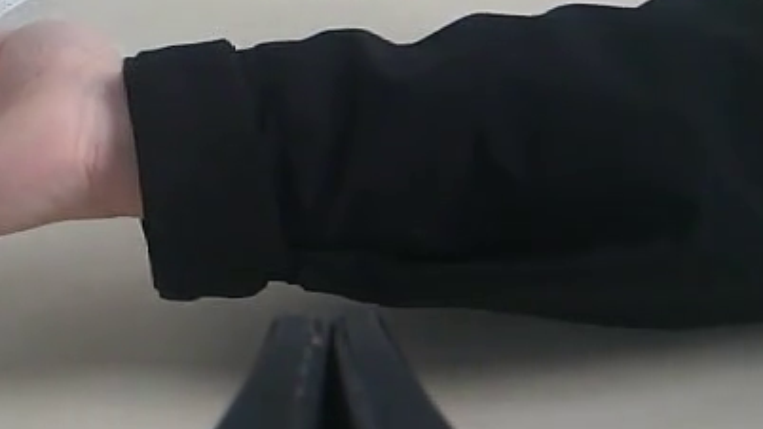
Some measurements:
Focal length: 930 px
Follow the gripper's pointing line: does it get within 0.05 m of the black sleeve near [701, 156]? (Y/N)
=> N
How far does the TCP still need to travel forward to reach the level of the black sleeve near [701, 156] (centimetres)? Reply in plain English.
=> Counting only the direction the gripper points, the black sleeve near [701, 156] is ahead of the jaw tips by 15 cm.
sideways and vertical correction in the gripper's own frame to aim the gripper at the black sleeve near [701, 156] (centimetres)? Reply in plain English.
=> To center the black sleeve near [701, 156] on the tool axis, the gripper moves 11 cm right and 3 cm down.
